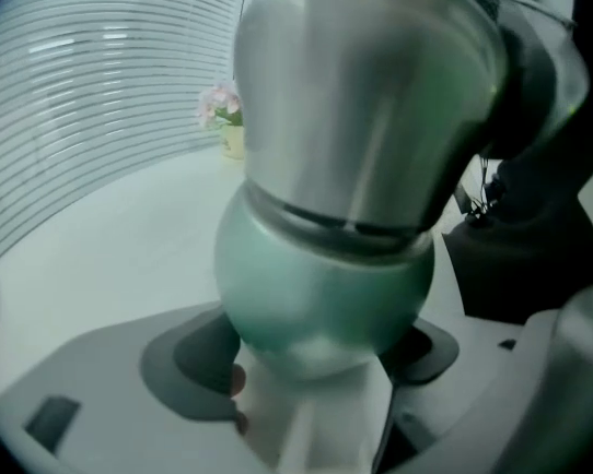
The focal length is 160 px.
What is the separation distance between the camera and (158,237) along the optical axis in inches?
6.12

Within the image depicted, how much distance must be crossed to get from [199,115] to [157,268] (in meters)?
0.315

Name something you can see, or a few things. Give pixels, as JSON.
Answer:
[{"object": "travel cup", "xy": [332, 272]}]

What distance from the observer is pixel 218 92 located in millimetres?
235

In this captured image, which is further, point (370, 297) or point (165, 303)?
point (165, 303)

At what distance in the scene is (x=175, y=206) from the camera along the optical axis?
7.82 inches

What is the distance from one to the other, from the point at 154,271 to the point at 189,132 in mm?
427

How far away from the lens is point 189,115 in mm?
334

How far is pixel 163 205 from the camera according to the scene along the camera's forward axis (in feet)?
0.649

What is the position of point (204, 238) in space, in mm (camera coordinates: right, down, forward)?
(-99, 3, 165)

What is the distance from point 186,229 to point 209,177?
0.148 metres

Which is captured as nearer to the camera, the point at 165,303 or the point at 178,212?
the point at 165,303

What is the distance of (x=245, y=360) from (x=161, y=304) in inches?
3.08

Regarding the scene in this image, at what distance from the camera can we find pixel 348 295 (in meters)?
0.054

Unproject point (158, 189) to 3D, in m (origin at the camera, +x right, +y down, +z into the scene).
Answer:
(-0.238, -0.076, 0.230)

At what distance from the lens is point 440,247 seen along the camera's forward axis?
0.627ft

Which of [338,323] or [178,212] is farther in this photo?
[178,212]

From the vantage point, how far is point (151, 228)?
0.163 m
